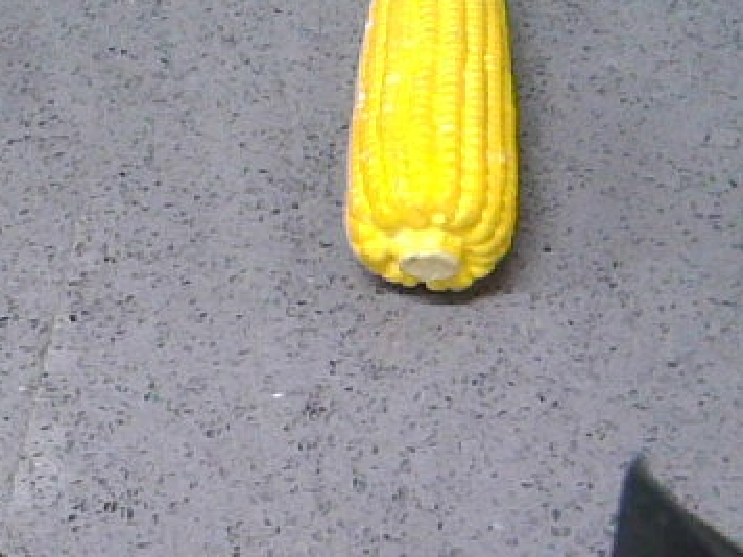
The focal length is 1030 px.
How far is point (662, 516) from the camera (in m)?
0.10
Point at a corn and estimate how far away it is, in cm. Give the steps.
Pixel: (437, 84)
Opposite edges: (355, 87), (516, 87)
Size in the image = 516 - 355 = 161 px
Physical size ~ 5.0 cm
Distance = focal length * physical size / size in the image = 1030 * 5.0 / 161 = 32.0 cm
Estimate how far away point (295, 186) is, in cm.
35.2
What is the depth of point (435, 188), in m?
0.29
